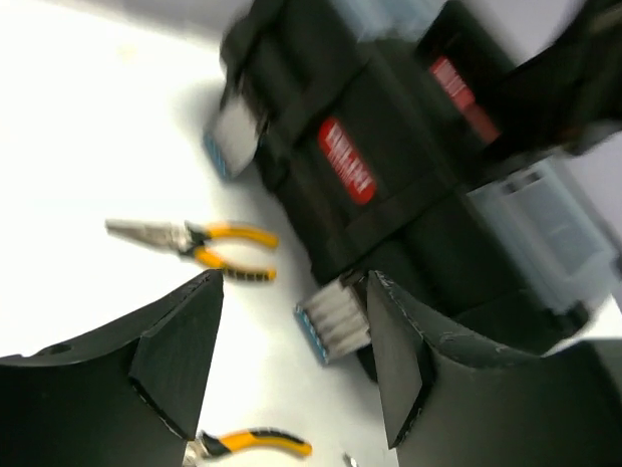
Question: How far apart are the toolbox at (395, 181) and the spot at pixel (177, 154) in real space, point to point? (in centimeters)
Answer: roughly 24.7 centimetres

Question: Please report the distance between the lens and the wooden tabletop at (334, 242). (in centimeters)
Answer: not in the image

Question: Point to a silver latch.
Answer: (335, 326)

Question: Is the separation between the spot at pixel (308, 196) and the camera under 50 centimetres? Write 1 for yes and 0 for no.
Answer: 1

